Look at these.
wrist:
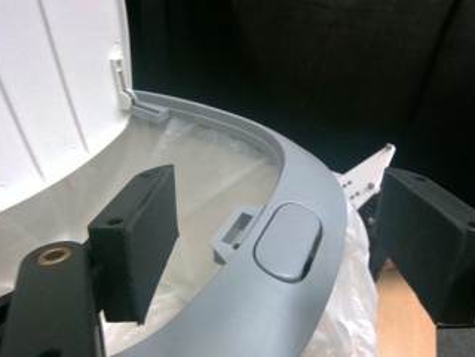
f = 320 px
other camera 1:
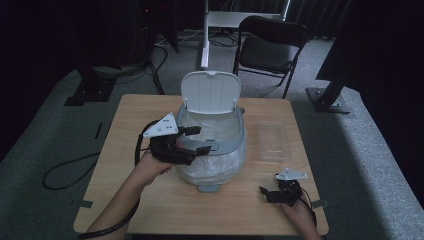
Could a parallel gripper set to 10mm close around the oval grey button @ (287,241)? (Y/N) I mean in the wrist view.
N
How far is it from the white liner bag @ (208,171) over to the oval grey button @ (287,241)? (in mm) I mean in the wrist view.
The distance is about 123mm.
